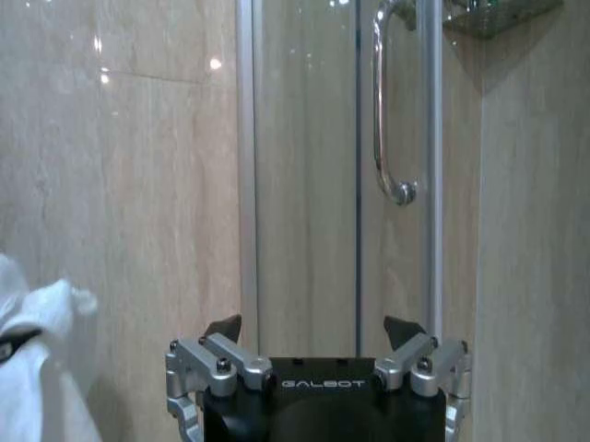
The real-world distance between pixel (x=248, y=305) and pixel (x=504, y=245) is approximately 88 centimetres.
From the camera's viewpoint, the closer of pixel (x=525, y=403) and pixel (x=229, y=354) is pixel (x=229, y=354).
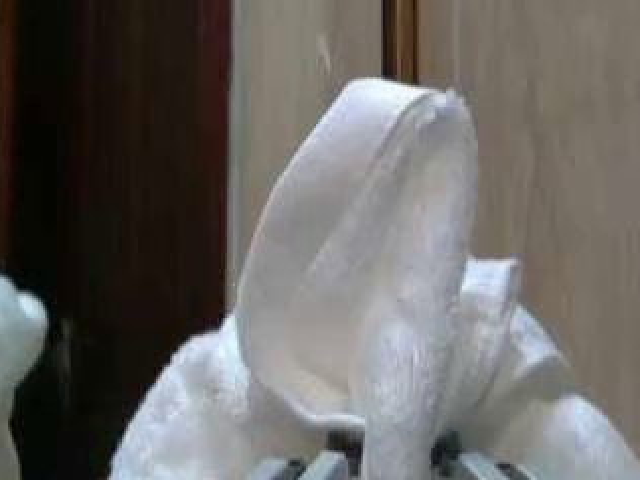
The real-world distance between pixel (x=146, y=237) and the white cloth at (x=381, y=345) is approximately 105 centimetres.
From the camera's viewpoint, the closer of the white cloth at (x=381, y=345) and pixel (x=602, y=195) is the white cloth at (x=381, y=345).
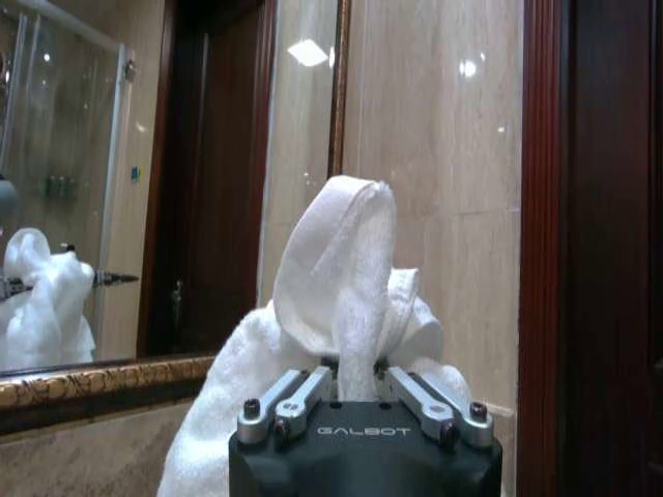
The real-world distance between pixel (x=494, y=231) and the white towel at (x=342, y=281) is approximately 60 centimetres.
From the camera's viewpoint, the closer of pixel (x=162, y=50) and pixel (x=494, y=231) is pixel (x=494, y=231).
